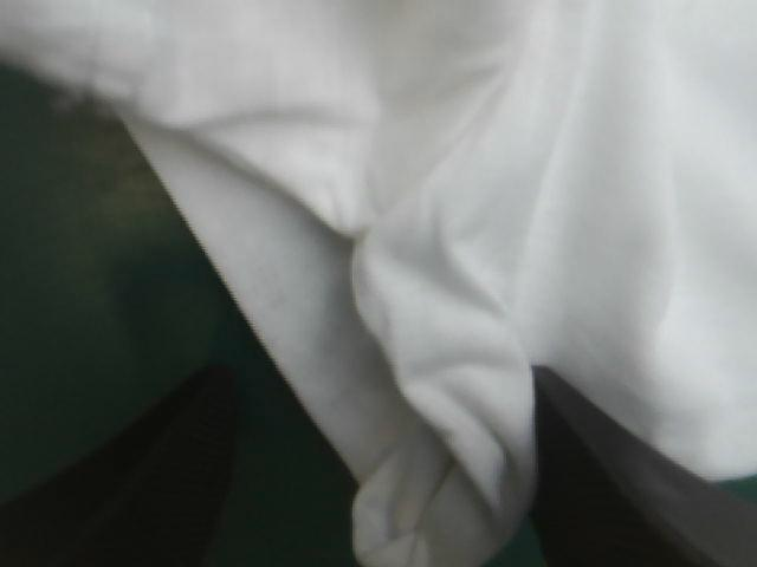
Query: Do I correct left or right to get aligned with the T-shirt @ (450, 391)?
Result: right
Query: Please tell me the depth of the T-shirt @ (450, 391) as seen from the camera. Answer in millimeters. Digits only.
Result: 103
